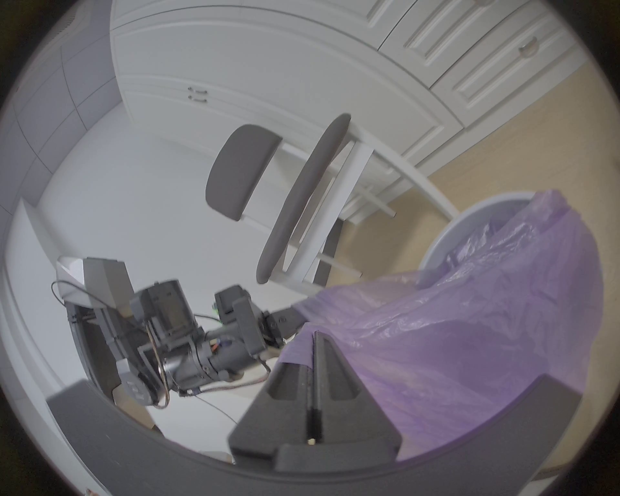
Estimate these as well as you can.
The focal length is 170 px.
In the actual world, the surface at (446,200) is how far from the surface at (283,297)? It's about 909 millimetres.
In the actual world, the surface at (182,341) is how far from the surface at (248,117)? It's about 800 millimetres.
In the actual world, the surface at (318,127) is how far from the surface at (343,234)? It's about 773 millimetres.
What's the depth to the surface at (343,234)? 1205 millimetres from the camera.
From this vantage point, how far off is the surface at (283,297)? Maybe 976 millimetres.
